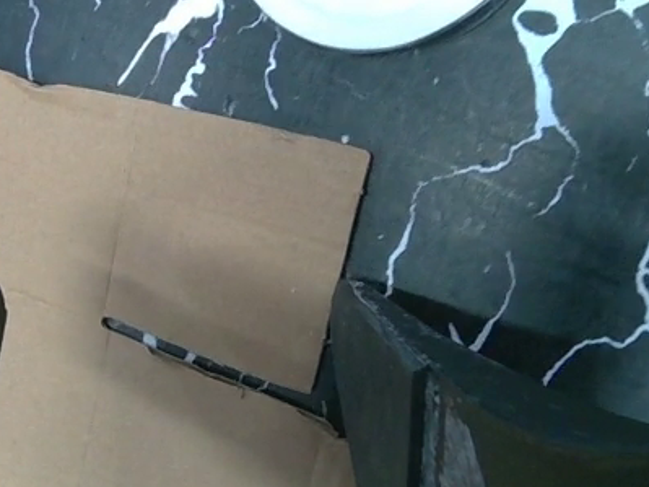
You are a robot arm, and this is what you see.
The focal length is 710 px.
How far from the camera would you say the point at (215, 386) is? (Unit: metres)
About 0.169 m from the camera.

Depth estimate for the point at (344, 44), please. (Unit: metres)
Estimated at 0.153 m.

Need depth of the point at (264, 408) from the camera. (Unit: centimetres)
16.5 cm, roughly.

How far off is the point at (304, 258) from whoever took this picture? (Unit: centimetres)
Somewhere near 16.0 cm.

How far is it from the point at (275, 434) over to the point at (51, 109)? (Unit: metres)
0.103 m

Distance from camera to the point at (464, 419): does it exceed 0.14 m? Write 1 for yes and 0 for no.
0

